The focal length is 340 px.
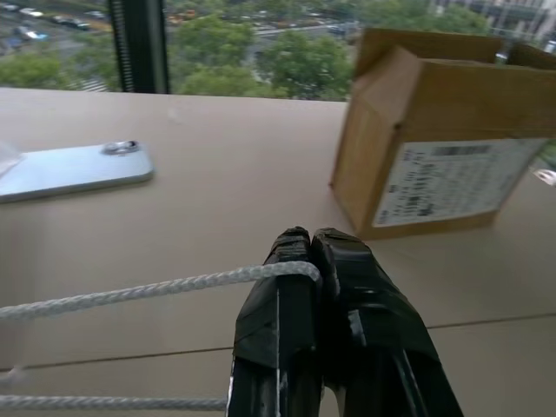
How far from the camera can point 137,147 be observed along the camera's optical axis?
0.317m

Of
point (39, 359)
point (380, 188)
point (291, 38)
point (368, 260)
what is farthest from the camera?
point (291, 38)

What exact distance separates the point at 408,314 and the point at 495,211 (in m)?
0.266

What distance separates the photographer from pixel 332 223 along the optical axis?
261 millimetres

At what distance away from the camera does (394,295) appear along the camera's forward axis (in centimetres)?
6.5

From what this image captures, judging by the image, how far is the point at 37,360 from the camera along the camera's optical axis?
0.522 ft

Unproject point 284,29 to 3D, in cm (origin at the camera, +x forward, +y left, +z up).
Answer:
(90.6, -3.0, 48.2)

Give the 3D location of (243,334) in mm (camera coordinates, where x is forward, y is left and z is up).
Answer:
(61, 5, -22)

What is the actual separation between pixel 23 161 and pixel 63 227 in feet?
0.316

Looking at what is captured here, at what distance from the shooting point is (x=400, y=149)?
21.7 cm

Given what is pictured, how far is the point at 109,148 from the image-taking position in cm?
31.3

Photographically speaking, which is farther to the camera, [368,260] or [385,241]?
[385,241]

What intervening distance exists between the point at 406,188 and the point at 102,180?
23.3cm

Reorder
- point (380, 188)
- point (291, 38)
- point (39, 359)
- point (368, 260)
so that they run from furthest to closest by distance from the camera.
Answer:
point (291, 38) > point (380, 188) > point (39, 359) > point (368, 260)

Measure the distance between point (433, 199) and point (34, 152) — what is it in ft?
1.092

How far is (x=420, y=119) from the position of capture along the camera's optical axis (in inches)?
8.09

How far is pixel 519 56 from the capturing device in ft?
0.799

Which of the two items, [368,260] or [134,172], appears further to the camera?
[134,172]

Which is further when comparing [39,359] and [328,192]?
[328,192]

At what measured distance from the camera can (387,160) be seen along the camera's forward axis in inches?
8.66

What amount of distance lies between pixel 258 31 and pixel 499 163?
0.819 meters

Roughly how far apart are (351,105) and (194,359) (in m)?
0.200

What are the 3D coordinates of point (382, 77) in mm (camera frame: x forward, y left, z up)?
(218, -70, 85)
